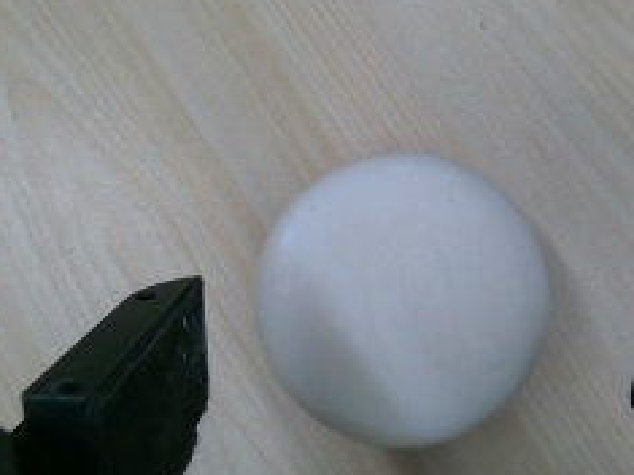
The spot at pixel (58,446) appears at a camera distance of 2.6 inches.
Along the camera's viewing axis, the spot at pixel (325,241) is 5.0 inches out.
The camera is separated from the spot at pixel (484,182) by 5.1 inches.
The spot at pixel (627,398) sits 5.8 inches from the camera.
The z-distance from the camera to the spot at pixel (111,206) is 6.7 inches.
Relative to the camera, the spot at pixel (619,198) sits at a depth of 6.1 inches.
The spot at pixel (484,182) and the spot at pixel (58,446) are 3.9 inches apart.
